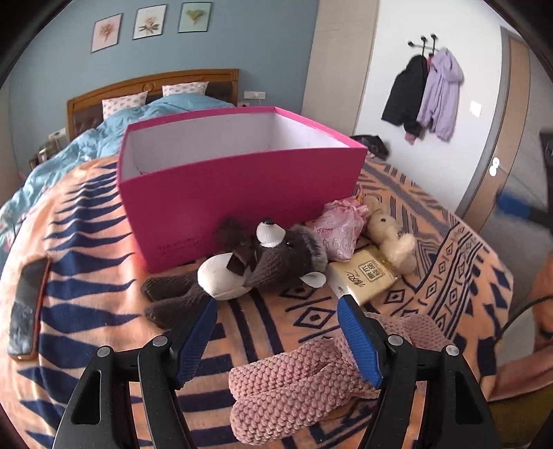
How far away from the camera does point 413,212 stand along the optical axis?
0.36m

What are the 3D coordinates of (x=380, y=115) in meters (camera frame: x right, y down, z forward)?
(0.876, -1.102, 1.430)

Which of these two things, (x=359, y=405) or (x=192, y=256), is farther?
(x=192, y=256)

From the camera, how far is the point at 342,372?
4.17 inches

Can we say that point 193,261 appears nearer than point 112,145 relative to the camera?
Yes

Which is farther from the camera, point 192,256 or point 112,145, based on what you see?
point 112,145

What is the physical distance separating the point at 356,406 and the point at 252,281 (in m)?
0.13

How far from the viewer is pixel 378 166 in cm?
51.1

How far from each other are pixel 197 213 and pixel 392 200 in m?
0.37

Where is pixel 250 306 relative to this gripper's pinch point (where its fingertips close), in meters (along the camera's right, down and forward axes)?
(-0.024, 0.022, 0.056)

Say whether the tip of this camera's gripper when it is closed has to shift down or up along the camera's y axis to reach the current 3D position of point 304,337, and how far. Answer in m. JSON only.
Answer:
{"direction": "down", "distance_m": 0.046}

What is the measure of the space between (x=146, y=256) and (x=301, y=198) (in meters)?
0.18

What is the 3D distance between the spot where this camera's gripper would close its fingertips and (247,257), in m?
0.05

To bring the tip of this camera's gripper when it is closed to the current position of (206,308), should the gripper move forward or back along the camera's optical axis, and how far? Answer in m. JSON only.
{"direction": "back", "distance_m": 0.035}

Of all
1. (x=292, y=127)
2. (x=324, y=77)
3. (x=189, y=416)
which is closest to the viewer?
(x=189, y=416)

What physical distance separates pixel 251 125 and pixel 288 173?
0.25m

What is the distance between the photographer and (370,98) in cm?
143.3

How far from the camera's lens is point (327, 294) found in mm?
207

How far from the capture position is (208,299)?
10.2cm

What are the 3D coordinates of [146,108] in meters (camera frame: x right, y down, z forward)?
(-1.056, -1.086, 1.210)

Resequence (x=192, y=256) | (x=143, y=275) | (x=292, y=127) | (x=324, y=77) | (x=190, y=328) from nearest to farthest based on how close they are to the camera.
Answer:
1. (x=190, y=328)
2. (x=143, y=275)
3. (x=192, y=256)
4. (x=292, y=127)
5. (x=324, y=77)

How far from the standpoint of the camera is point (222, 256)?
0.559ft

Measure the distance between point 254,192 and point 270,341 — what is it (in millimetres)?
136

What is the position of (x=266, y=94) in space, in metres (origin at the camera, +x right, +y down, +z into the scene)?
(-0.120, -1.659, 1.938)

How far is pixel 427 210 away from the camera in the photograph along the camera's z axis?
0.38 m

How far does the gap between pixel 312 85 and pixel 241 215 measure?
8.215ft

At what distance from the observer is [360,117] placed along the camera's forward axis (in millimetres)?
1611
